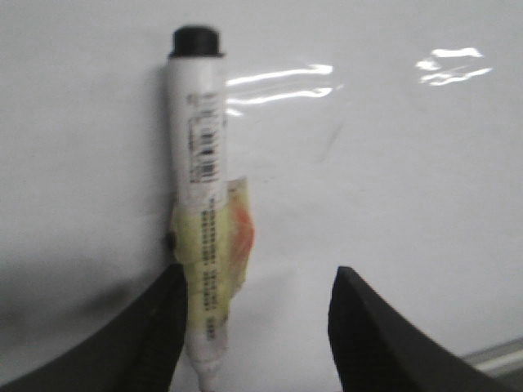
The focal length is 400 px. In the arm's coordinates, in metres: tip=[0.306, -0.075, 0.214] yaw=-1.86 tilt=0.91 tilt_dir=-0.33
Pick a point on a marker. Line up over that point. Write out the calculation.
Marker: at (199, 205)
Spot straight below the gripper: (247, 335)
Gap right in the image ≈ -0.018 m
Gap up in the image ≈ 0.019 m
Image right, in the arm's axes = (cos(yaw), sin(yaw)) = (cos(-1.86), sin(-1.86)) = (-0.285, -0.958)
Image up, in the arm's axes = (-sin(yaw), cos(yaw)) = (0.958, -0.285)
Move = gap right × image right + gap up × image up = -0.018 × (-0.285, -0.958) + 0.019 × (0.958, -0.285) = (0.023, 0.012) m
Goal = tip + move = (0.306, -0.075) + (0.023, 0.012) = (0.329, -0.063) m
Distance to move = √(0.023² + 0.012²) = 0.026 m
Already lined up (within 0.02 m)? 0.026 ≥ 0.02, so no
